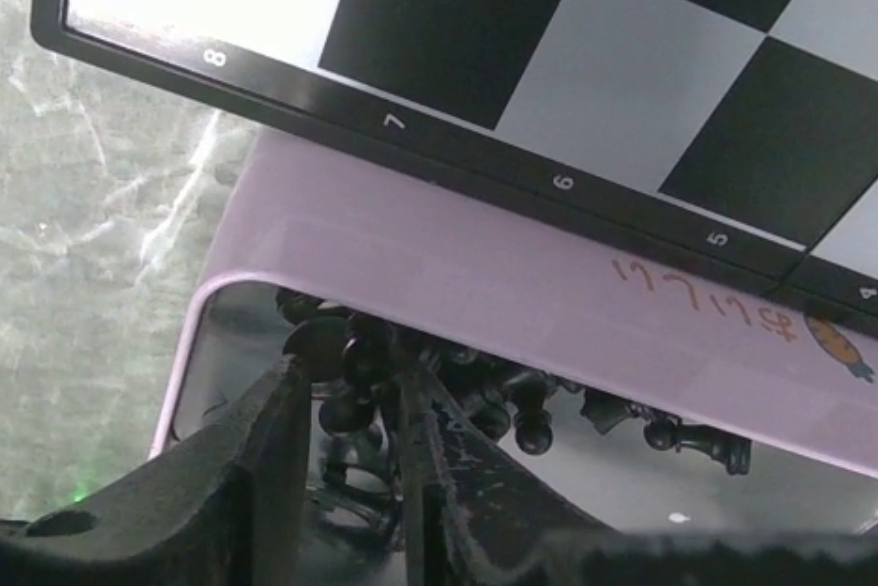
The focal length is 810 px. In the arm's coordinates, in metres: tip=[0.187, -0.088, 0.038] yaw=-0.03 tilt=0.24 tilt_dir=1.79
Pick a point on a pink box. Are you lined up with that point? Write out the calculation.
Pink box: pixel (475, 260)
Going straight down, the gripper lands at: (363, 299)
Gap right in the image ≈ 0.021 m
Gap up in the image ≈ 0.024 m
Image right, in the arm's axes = (cos(yaw), sin(yaw)) = (cos(-0.03), sin(-0.03)) = (1.000, -0.030)
Image up, in the arm's axes = (-sin(yaw), cos(yaw)) = (0.030, 1.000)
Move = gap right * image right + gap up * image up = 0.021 * (1.000, -0.030) + 0.024 * (0.030, 1.000) = (0.022, 0.023) m
New position = tip + move = (0.187, -0.088) + (0.022, 0.023) = (0.209, -0.065) m
Length of the move = sqrt(0.022^2 + 0.023^2) = 0.032 m
Lined up (within 0.02 m)? 0.032 >= 0.02, so no
